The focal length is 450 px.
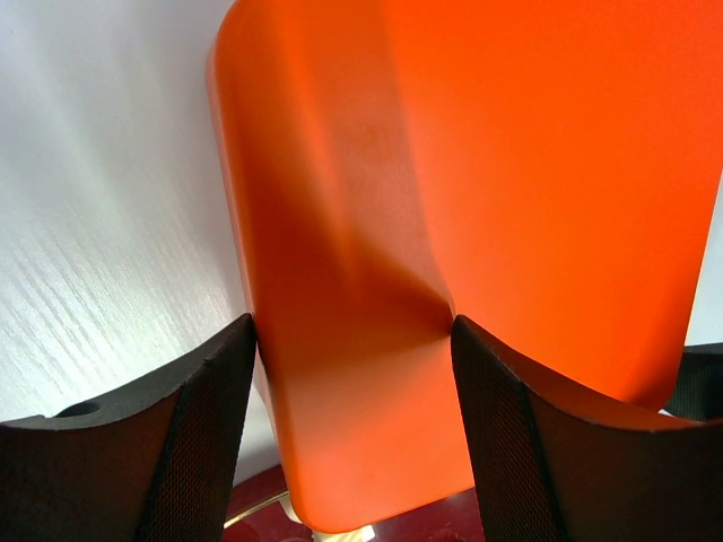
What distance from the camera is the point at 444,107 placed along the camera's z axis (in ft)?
0.390

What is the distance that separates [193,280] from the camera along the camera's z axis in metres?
0.176

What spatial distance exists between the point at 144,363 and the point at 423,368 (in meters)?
0.115

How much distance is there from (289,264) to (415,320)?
0.044 m

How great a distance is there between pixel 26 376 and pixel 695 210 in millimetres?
259

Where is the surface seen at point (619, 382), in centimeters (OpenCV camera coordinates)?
(10.8, 4.6, 18.5)

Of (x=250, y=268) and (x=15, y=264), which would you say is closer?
(x=250, y=268)

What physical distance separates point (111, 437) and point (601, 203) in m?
0.151

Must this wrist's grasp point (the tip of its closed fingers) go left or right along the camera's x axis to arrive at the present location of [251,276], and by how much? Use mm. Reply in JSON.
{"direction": "left", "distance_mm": 27}

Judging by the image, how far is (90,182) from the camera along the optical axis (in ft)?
0.496

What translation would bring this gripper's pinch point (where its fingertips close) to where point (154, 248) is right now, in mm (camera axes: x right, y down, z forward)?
(-75, -27, 17)

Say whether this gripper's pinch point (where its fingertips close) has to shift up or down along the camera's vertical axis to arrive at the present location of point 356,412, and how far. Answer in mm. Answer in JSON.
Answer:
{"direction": "down", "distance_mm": 27}

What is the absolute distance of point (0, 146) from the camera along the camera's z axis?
0.139 meters

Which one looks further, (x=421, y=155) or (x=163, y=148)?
(x=163, y=148)

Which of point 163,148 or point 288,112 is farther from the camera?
point 163,148

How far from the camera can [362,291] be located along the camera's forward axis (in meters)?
0.131

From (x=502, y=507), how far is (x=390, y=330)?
0.190 ft

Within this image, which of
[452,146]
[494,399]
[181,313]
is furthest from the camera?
[181,313]

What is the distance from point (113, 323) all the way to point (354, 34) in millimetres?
138

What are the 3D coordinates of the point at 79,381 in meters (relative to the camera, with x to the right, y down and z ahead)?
(-0.112, 0.043, 0.174)

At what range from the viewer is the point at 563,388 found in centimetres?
8.7

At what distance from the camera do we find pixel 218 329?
0.187m

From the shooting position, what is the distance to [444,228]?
5.19 inches

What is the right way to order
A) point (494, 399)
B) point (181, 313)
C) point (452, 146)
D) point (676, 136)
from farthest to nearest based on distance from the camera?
point (181, 313), point (676, 136), point (452, 146), point (494, 399)

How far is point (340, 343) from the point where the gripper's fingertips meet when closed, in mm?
16

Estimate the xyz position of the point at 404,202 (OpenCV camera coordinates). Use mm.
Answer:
(12, -20, 125)

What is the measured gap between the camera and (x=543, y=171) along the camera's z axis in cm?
13.6
